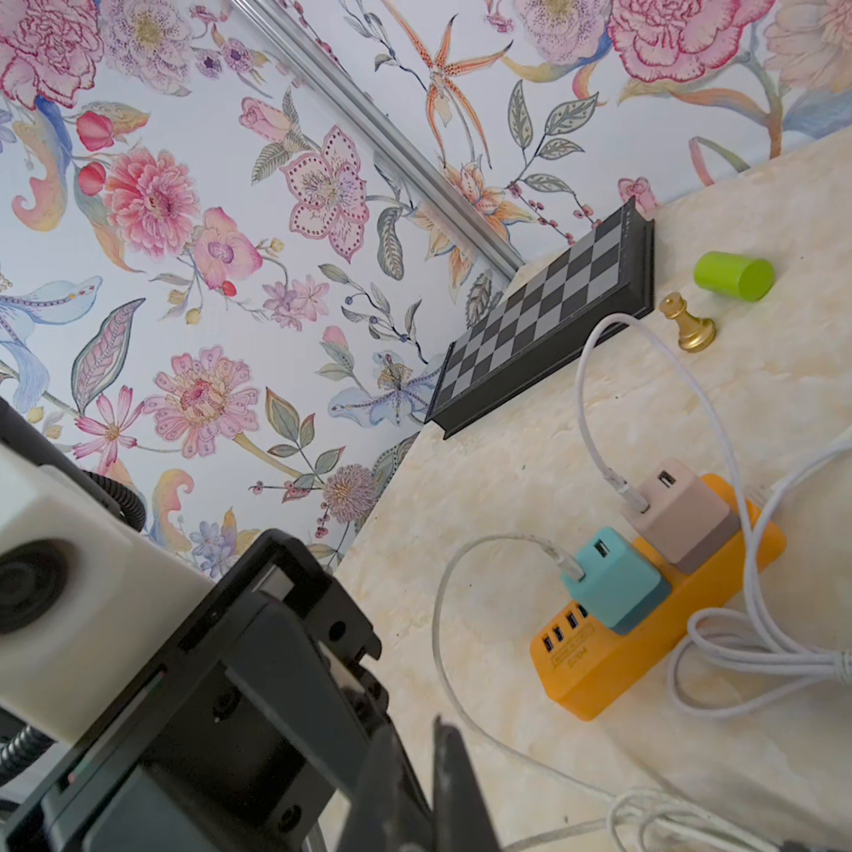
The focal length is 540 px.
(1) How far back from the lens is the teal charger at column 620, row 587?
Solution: Seen from the camera, the teal charger at column 620, row 587 lies at a depth of 29.0 cm.
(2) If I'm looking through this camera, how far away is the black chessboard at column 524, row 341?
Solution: The range from the camera to the black chessboard at column 524, row 341 is 61.4 cm.
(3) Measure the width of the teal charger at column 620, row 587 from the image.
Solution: The teal charger at column 620, row 587 is roughly 5.0 cm across.
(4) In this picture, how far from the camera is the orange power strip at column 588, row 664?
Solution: From the viewpoint of this photo, the orange power strip at column 588, row 664 is 31.6 cm away.
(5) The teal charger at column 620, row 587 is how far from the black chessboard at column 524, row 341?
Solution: The distance from the black chessboard at column 524, row 341 to the teal charger at column 620, row 587 is 37.7 cm.
